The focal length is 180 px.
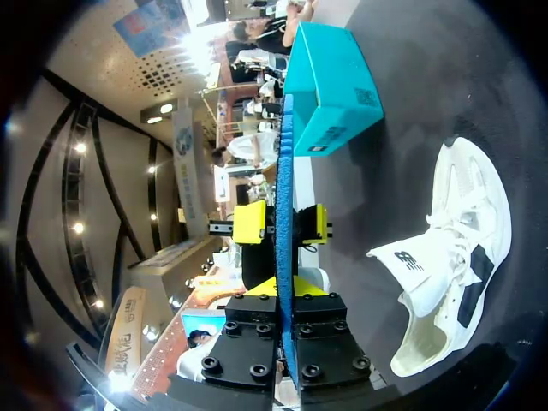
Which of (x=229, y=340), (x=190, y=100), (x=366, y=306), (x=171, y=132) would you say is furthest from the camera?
(x=171, y=132)

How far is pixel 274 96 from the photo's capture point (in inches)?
149.36

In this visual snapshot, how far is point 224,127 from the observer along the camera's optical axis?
19.186 feet

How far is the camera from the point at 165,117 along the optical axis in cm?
510.1

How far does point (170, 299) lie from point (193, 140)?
553.3cm

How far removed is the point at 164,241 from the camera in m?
6.563

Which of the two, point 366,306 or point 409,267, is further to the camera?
point 366,306

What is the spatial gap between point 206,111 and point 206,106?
9.09 inches

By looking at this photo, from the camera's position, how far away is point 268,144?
1.967 meters

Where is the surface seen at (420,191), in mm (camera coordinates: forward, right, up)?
(235, 222, 32)

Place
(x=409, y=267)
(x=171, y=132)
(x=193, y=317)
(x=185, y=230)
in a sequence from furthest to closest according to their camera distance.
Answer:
(x=185, y=230) > (x=171, y=132) > (x=193, y=317) > (x=409, y=267)

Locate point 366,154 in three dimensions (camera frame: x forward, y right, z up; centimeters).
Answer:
(38.8, 19.2, 13.5)

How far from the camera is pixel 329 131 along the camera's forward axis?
1.266 ft

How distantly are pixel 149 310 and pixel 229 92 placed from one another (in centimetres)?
749.5

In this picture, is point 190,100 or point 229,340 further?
point 190,100

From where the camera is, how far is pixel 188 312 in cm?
123.2

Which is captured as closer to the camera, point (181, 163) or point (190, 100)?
point (190, 100)

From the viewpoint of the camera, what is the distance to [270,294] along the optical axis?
8.9 centimetres

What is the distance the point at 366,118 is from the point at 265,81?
16.462 feet

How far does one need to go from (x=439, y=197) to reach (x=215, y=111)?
6997 mm

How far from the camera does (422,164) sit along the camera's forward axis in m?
0.222

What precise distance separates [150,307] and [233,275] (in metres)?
5.039

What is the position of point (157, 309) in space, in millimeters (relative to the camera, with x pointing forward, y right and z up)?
(3808, -3881, -2995)
